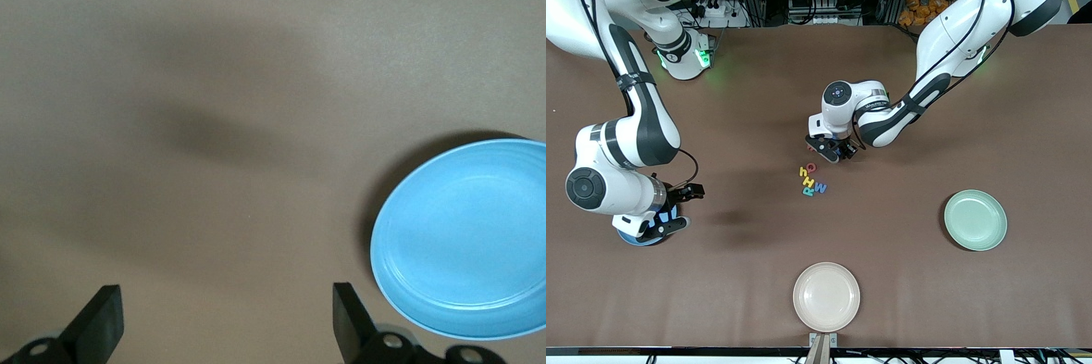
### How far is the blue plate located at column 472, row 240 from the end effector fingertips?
Around 26.9 centimetres

